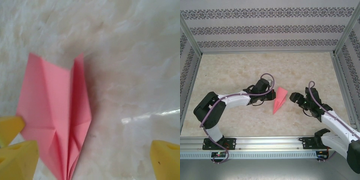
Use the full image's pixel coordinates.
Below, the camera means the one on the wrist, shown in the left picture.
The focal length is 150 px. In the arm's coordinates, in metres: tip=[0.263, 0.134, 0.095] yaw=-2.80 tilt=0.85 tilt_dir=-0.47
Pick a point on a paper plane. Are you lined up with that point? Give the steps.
Paper plane: pixel (54, 120)
Going straight down, the gripper lands at: (142, 131)
Offset right in the image ≈ -0.091 m
Offset up in the image ≈ 0.011 m
Image right, in the arm's axes = (cos(yaw), sin(yaw)) = (cos(-2.80), sin(-2.80)) = (-0.942, -0.335)
Image up, in the arm's axes = (-sin(yaw), cos(yaw)) = (0.335, -0.942)
Move = offset right × image right + offset up × image up = -0.091 × (-0.942, -0.335) + 0.011 × (0.335, -0.942) = (0.089, 0.020) m
Target = tip + move = (0.263, 0.134) + (0.089, 0.020) = (0.352, 0.154) m
Distance to move = √(0.089² + 0.020²) = 0.091 m
Lined up (within 0.02 m)? 0.091 ≥ 0.02, so no
